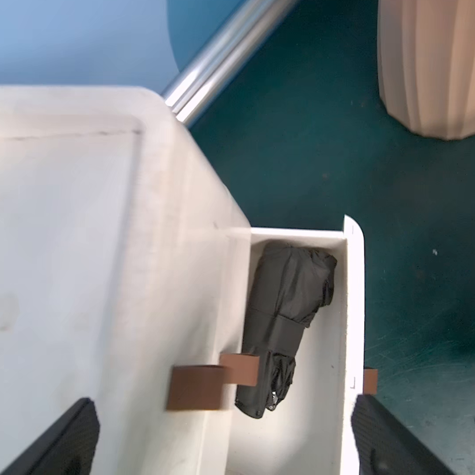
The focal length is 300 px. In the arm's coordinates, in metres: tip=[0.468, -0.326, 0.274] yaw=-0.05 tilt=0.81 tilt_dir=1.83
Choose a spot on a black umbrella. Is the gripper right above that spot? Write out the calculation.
Black umbrella: pixel (293, 277)
Going straight down, the gripper lands at: (292, 345)
Error right in the picture ~ 0.007 m
Error up in the picture ~ 0.057 m
Picture right, in the arm's axes = (cos(yaw), sin(yaw)) = (cos(-0.05), sin(-0.05)) = (0.999, -0.050)
Picture up, in the arm's axes = (-sin(yaw), cos(yaw)) = (0.050, 0.999)
Move = error right * picture right + error up * picture up = 0.007 * (0.999, -0.050) + 0.057 * (0.050, 0.999) = (0.010, 0.057) m
Goal = tip + move = (0.468, -0.326) + (0.010, 0.057) = (0.478, -0.269) m
Length of the move = sqrt(0.010**2 + 0.057**2) = 0.058 m
Lined up (within 0.02 m)? 0.058 >= 0.02, so no
